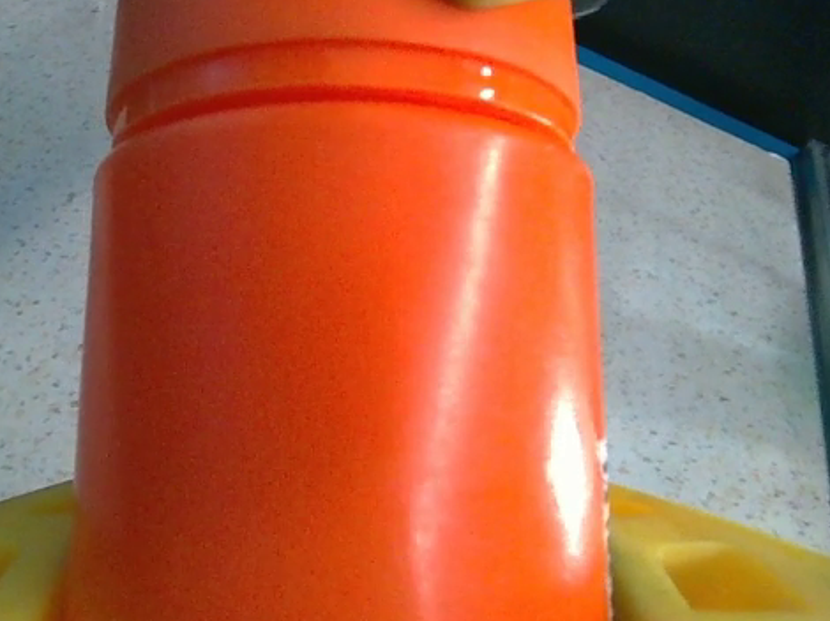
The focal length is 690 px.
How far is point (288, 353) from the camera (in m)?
0.053
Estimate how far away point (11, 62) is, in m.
0.414
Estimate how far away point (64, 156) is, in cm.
37.4
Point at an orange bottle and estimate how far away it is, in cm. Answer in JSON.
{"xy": [343, 436], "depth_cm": 5.1}
